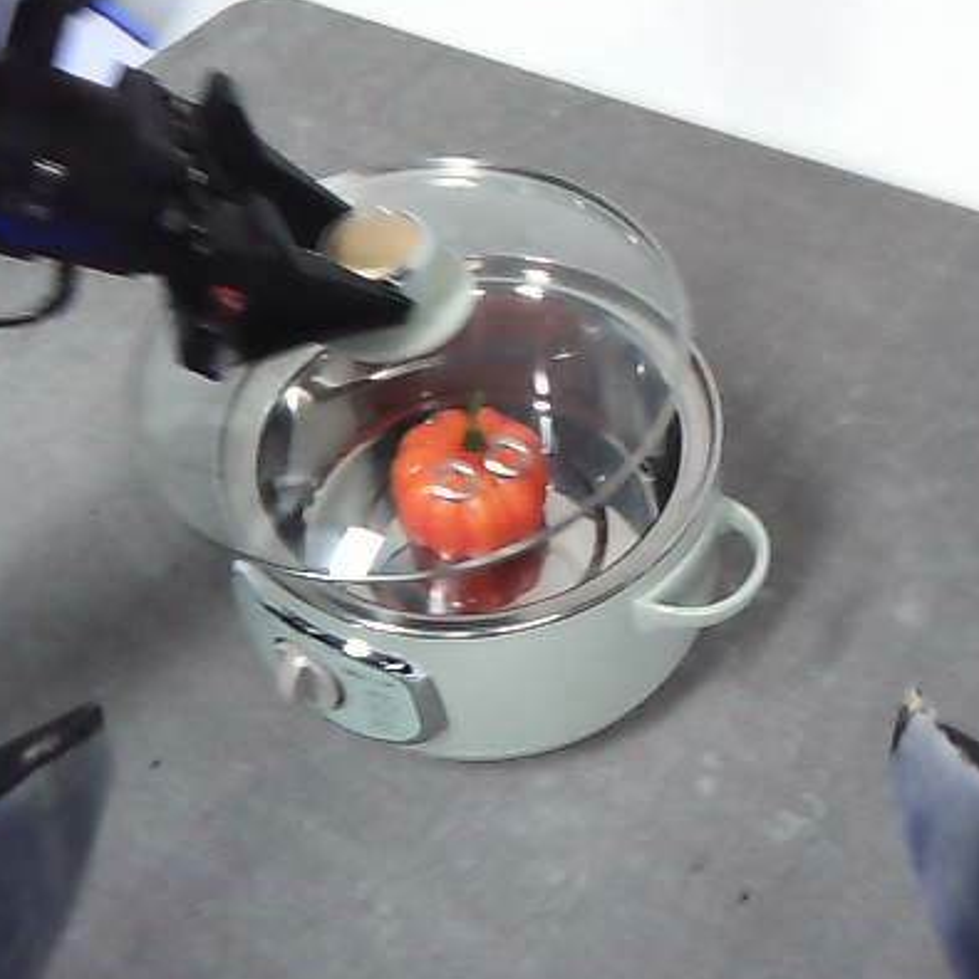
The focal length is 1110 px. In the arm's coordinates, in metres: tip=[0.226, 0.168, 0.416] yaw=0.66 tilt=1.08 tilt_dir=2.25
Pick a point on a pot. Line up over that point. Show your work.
Pot: pixel (511, 658)
Spot straight below the gripper: below the picture
Offset right in the picture ≈ -0.003 m
Offset up in the picture ≈ 0.193 m
Picture right, in the arm's axes = (cos(yaw), sin(yaw)) = (cos(0.66), sin(0.66)) = (0.790, 0.613)
Picture up, in the arm's axes = (-sin(yaw), cos(yaw)) = (-0.613, 0.790)
Move = offset right × picture right + offset up × picture up = -0.003 × (0.790, 0.613) + 0.193 × (-0.613, 0.790) = (-0.121, 0.151) m
New position = tip + move = (0.226, 0.168) + (-0.121, 0.151) = (0.105, 0.319) m
Length of the move = √((-0.121)² + 0.151²) = 0.193 m
Lined up to begin with (within 0.02 m)? 0.193 ≥ 0.02, so no
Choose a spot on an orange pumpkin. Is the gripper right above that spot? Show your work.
Orange pumpkin: pixel (467, 487)
Spot straight below the gripper: below the picture
Offset right in the picture ≈ -0.026 m
Offset up in the picture ≈ 0.293 m
Picture right, in the arm's axes = (cos(yaw), sin(yaw)) = (cos(0.66), sin(0.66)) = (0.790, 0.613)
Picture up, in the arm's axes = (-sin(yaw), cos(yaw)) = (-0.613, 0.790)
Move = offset right × picture right + offset up × picture up = -0.026 × (0.790, 0.613) + 0.293 × (-0.613, 0.790) = (-0.200, 0.216) m
New position = tip + move = (0.226, 0.168) + (-0.200, 0.216) = (0.026, 0.384) m
Length of the move = √((-0.200)² + 0.216²) = 0.294 m
Lined up (within 0.02 m)? 0.294 ≥ 0.02, so no
